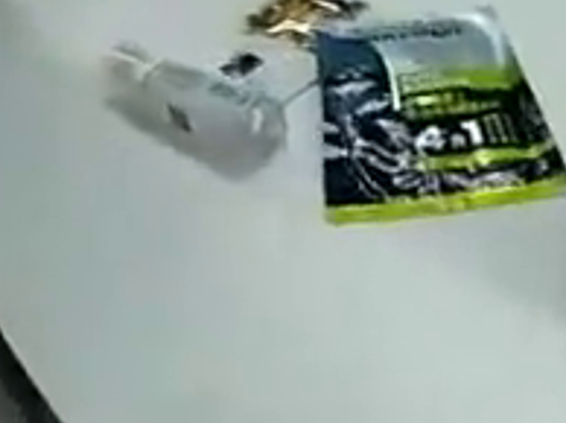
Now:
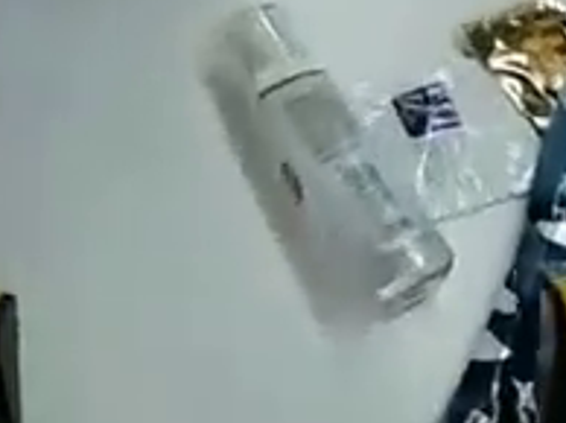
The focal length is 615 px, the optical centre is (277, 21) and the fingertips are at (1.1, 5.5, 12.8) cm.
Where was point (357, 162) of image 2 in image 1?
[210, 84]
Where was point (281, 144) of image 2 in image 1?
[165, 96]
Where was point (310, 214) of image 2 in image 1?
[197, 131]
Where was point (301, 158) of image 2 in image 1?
[180, 97]
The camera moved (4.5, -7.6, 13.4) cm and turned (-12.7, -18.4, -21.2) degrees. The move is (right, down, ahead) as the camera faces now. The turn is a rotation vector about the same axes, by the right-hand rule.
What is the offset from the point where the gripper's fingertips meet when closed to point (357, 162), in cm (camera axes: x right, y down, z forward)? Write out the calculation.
Same point in image 1: (210, 84)
Lens distortion: small
Without the rotation = (210, 84) rotated by (12.7, 18.4, 21.2) degrees = (413, -43)
Shift in y = -43 - 162 = -205 px
Pixels from centre = -43 - 21 = -64 px
Depth = (focal length * move down - pixels from centre * move ahead) / shift = (615 * (-7.6) - (-64) * 13.4) / (-205) = (-4674 - (-857.6)) / (-205) = -3816.4 / (-205) = 18.6 cm
Right of the camera: about 2.5 cm
Down from the camera: about 4.4 cm
From the fingertips = (right, down, depth) - fingertips = (2.5, 4.4, 18.6) - (1.1, 5.5, 12.8) = (1.4, -1.1, 5.8) cm
Between the fingers? no
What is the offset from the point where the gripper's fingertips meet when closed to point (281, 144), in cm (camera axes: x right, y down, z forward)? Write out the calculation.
Same point in image 1: (165, 96)
Lens distortion: small
Without the rotation = (165, 96) rotated by (12.7, 18.4, 21.2) degrees = (366, -48)
Shift in y = -48 - 144 = -192 px
Pixels from centre = -48 - 21 = -69 px
Depth = (focal length * move down - pixels from centre * move ahead) / shift = (615 * (-7.6) - (-69) * 13.4) / (-192) = (-4674 - (-924.6)) / (-192) = -3749.4 / (-192) = 19.5 cm
Right of the camera = (x - centre x) * depth / focal length = (281 - 277) * 19.5 / 615 = 0.1 cm
Down from the camera = (y - centre y) * depth / focal length = (144 - 21) * 19.5 / 615 = 3.9 cm
From the fingertips = (right, down, depth) - fingertips = (0.1, 3.9, 19.5) - (1.1, 5.5, 12.8) = (-1.0, -1.6, 6.7) cm
Between the fingers? no
